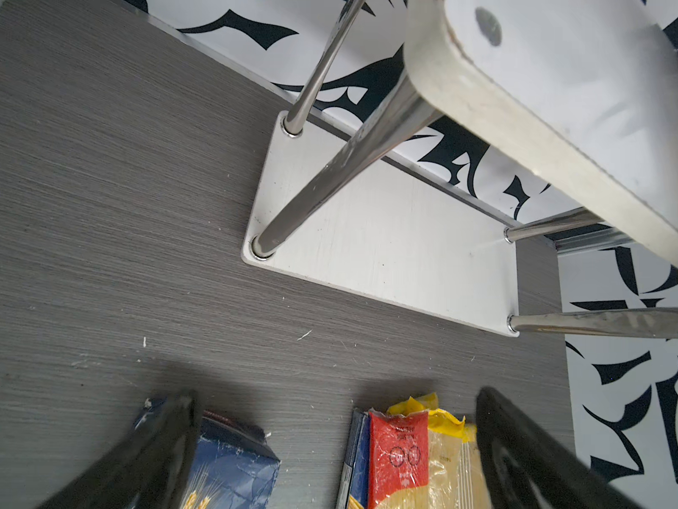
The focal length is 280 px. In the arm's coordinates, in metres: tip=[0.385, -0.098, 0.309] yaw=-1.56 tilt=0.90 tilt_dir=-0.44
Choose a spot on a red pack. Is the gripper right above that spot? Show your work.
Red pack: at (398, 440)
Spot straight below the gripper: (217, 361)
Gap right in the image ≈ 0.220 m
Gap up in the image ≈ -0.092 m
Image right, in the arm's axes = (cos(yaw), sin(yaw)) = (cos(-1.56), sin(-1.56)) = (0.011, -1.000)
Image up, in the arm's axes = (-sin(yaw), cos(yaw)) = (1.000, 0.011)
Move = gap right * image right + gap up * image up = 0.220 * (0.011, -1.000) + (-0.092) * (1.000, 0.011) = (-0.090, -0.221) m
Target = tip + move = (0.385, -0.098) + (-0.090, -0.221) = (0.295, -0.319) m
Distance to move = sqrt((-0.090)^2 + (-0.221)^2) = 0.239 m
Lined up (within 0.02 m)? 0.239 >= 0.02, so no
